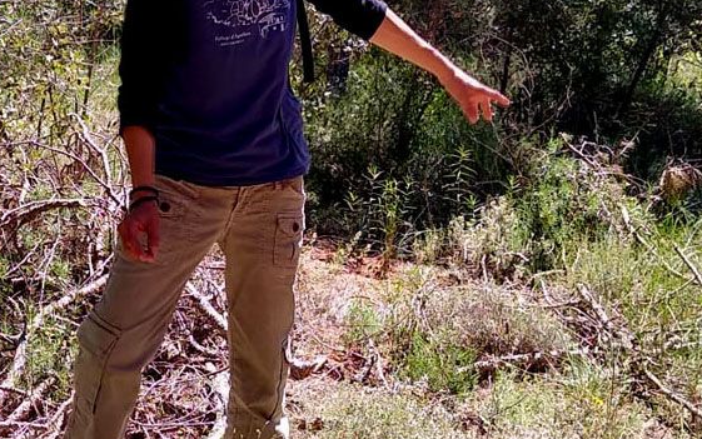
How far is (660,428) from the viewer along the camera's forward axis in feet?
11.6

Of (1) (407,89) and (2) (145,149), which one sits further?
(1) (407,89)

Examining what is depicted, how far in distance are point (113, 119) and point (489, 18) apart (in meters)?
2.94

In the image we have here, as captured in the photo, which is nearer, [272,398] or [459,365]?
[272,398]

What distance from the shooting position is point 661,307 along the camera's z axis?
168 inches

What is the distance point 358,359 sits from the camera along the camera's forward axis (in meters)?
3.93

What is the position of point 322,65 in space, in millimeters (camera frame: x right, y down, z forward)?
(-177, -919, 5807)

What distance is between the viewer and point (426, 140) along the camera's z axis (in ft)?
20.5

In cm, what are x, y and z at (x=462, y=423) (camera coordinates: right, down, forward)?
(38, 71, 345)

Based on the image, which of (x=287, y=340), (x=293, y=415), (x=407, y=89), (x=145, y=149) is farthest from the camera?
(x=407, y=89)

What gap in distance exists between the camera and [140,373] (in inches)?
88.5

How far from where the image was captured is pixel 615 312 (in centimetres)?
428

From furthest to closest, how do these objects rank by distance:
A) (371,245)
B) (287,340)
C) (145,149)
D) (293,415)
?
(371,245) → (293,415) → (287,340) → (145,149)

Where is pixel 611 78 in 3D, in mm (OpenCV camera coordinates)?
(1858, -1022, 7226)

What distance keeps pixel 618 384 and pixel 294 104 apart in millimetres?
1946

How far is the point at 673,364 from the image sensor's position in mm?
3887

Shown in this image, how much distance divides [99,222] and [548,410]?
1.79 meters

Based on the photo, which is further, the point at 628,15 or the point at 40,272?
the point at 628,15

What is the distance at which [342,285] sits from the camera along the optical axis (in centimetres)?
472

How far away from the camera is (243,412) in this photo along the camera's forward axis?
8.21 ft

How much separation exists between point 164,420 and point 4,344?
2.16 ft

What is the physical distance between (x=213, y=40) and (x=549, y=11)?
5.38 metres

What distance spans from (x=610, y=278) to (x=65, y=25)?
261 centimetres
